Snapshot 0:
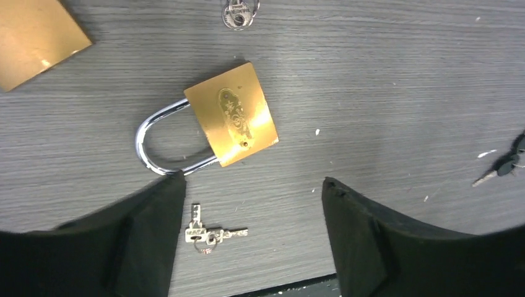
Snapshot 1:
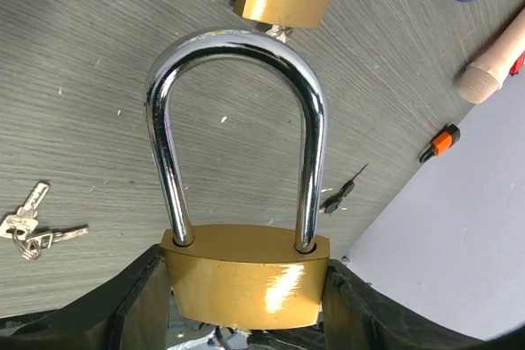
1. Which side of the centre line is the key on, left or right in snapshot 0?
right
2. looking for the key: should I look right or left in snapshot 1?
left
